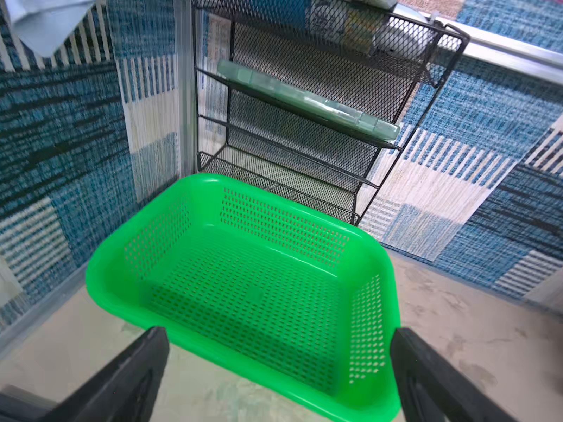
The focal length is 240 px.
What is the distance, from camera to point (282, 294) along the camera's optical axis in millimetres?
399

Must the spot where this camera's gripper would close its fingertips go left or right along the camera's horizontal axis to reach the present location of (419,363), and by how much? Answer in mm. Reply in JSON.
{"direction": "right", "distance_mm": 48}

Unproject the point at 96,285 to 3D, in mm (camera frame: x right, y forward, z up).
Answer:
(-199, 257, -75)

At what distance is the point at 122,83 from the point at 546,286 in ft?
2.954

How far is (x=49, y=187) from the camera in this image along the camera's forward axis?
0.315 meters

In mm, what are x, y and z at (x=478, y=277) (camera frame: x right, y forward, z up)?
(453, 542, -143)

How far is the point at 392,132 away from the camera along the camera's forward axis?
0.297m

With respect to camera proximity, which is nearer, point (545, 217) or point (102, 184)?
point (102, 184)

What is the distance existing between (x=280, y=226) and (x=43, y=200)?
341mm

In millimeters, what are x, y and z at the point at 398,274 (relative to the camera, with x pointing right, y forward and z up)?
(243, 492, -122)

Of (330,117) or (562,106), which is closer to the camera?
(330,117)

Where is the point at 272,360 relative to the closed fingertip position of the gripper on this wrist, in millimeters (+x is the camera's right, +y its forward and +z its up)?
(-13, 227, -140)

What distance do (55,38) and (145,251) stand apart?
256 millimetres

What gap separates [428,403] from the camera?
0.265 feet

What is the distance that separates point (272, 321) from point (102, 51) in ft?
1.419

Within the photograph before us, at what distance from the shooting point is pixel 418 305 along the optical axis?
442 millimetres

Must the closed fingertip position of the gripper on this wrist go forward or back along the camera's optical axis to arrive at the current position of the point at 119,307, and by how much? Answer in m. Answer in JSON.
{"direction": "forward", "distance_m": 0.150}

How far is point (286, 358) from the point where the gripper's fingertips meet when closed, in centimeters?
27.0

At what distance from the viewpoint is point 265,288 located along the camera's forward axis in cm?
40.3

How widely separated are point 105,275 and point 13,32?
0.825 feet

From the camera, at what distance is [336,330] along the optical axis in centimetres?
37.1

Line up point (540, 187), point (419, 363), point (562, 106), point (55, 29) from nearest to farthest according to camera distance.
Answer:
point (419, 363), point (55, 29), point (562, 106), point (540, 187)

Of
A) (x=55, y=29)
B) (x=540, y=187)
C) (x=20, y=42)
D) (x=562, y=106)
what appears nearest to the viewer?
(x=55, y=29)

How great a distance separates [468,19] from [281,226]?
402 mm

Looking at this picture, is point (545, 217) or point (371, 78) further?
point (545, 217)

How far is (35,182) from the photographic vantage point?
297 millimetres

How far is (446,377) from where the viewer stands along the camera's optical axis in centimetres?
7.2
